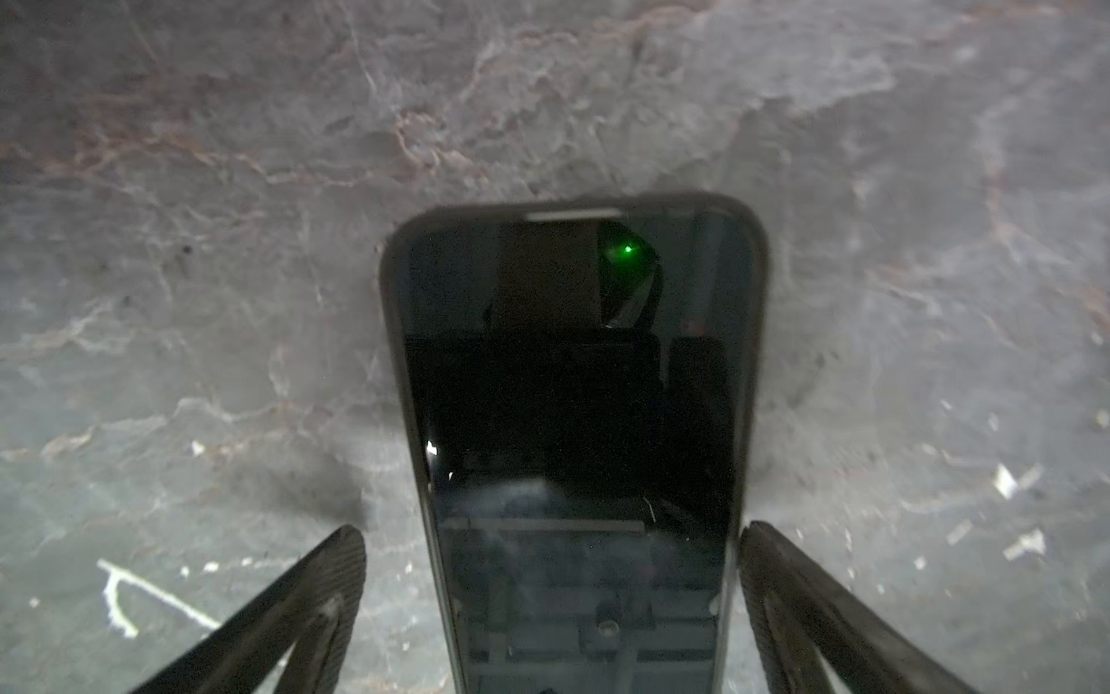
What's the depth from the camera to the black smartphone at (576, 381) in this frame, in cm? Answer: Around 9.0 centimetres.
